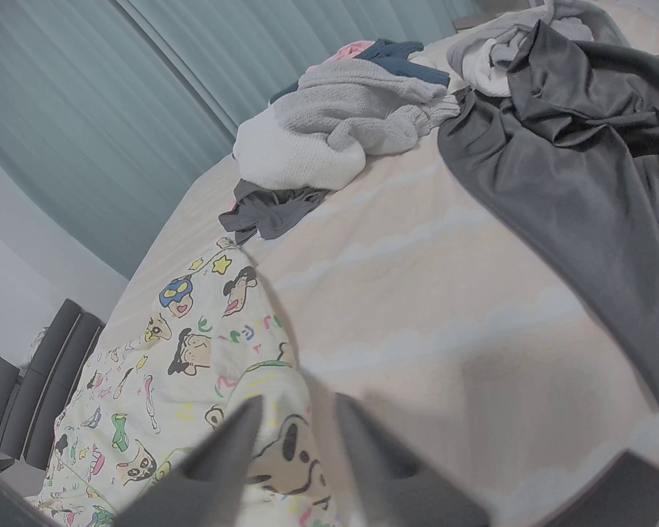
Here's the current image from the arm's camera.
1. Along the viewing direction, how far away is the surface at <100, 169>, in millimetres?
1037 mm.
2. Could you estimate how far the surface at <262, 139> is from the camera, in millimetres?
232 mm.
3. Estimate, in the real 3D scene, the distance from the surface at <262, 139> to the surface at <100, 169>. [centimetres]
168.9 cm.
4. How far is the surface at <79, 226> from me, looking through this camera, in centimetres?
120.0 cm.
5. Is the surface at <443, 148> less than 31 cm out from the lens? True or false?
True.
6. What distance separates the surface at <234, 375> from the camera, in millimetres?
127 mm.
